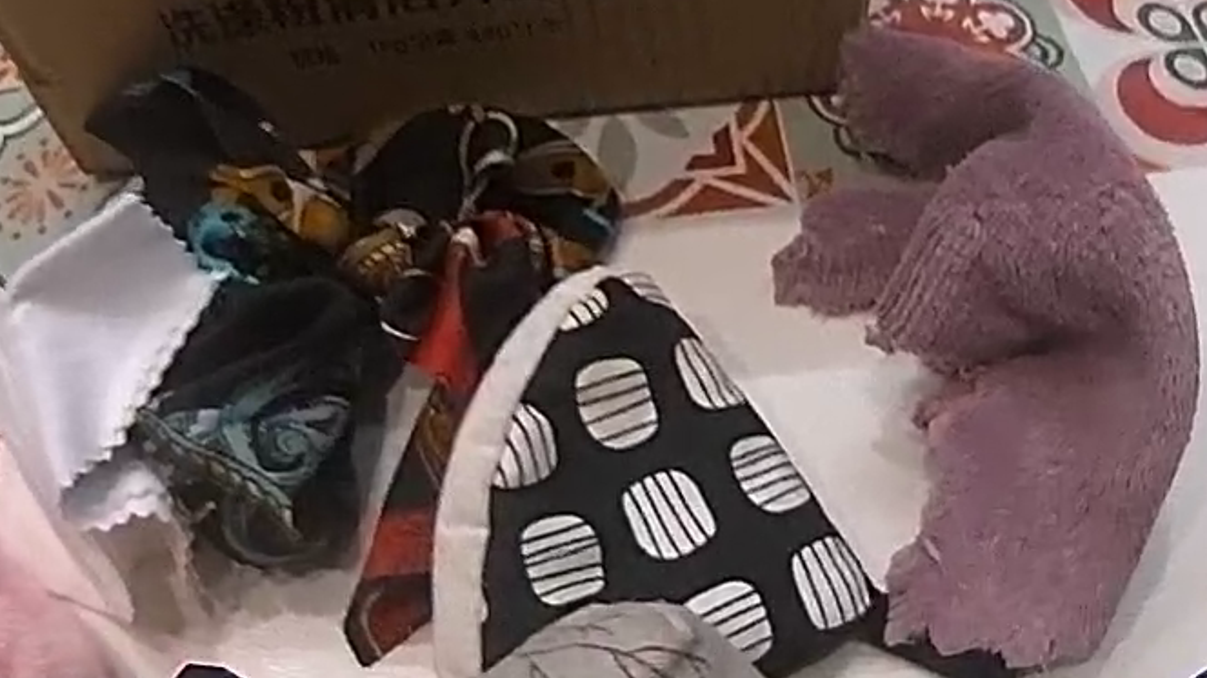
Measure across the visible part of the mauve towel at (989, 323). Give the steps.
Physical size ≈ 11.9 cm
Endpoints: (892, 625), (1067, 84)
Size in pixels = √((1067 − 892)² + (625 − 84)²) = 569 px
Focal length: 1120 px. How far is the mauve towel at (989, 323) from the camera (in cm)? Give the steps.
Distance from the camera = focal length × physical size ÷ size in pixels = 1120 × 11.9 ÷ 569 = 23.4 cm
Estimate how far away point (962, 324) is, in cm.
22.5
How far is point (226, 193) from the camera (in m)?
0.247
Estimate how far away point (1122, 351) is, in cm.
21.0
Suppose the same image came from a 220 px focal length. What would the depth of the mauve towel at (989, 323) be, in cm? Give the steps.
Distance from the camera = focal length × physical size ÷ size in pixels = 220 × 11.9 ÷ 569 = 4.6 cm
